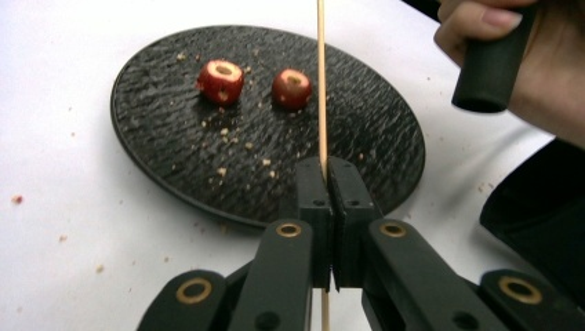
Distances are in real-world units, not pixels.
Input: What is the Euclidean distance between the spot at (509, 97) and the spot at (192, 146)?
Output: ~16.2 centimeters
Input: How far off is the spot at (369, 186) from the spot at (137, 301)?
Output: It's about 13.1 centimeters.
Input: Is the spot at (137, 301) nearer the camera than the spot at (2, 174), or is it the reverse?
Output: The spot at (137, 301) is closer.
Input: Can you tell if the spot at (152, 47) is more than 30 centimeters away from the camera?
Output: no
Input: Find the depth of the spot at (177, 218).
Output: 15.5 centimeters, roughly.
